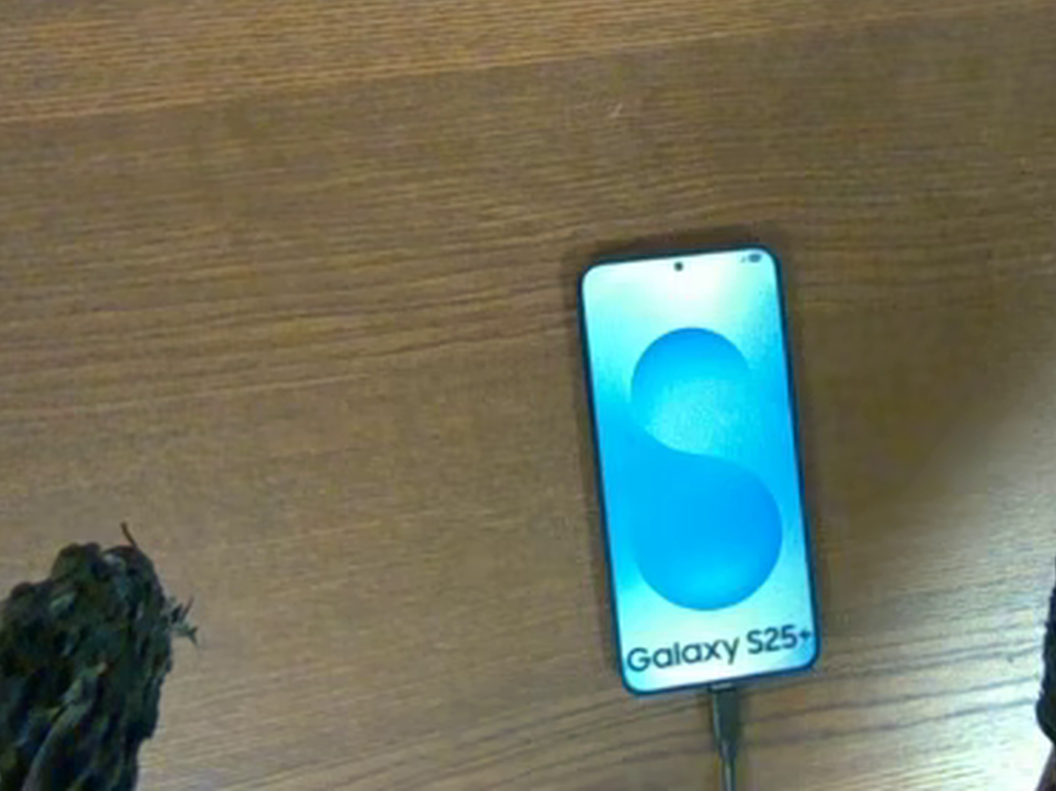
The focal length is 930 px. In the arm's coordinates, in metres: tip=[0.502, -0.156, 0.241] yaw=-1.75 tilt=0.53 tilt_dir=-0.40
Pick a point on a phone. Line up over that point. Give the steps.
Phone: at (714, 601)
Going straight down, the gripper lands at: (533, 412)
Gap right in the picture ~ 0.067 m
Gap up in the picture ~ -0.068 m
Picture right, in the arm's axes = (cos(yaw), sin(yaw)) = (cos(-1.75), sin(-1.75)) = (-0.178, -0.984)
Picture up, in the arm's axes = (-sin(yaw), cos(yaw)) = (0.984, -0.178)
Move = gap right * picture right + gap up * picture up = 0.067 * (-0.178, -0.984) + (-0.068) * (0.984, -0.178) = (-0.079, -0.054) m
Goal = tip + move = (0.502, -0.156) + (-0.079, -0.054) = (0.423, -0.210) m
Distance to move = sqrt((-0.079)**2 + (-0.054)**2) = 0.096 m
Already lined up (within 0.02 m)? 0.096 >= 0.02, so no
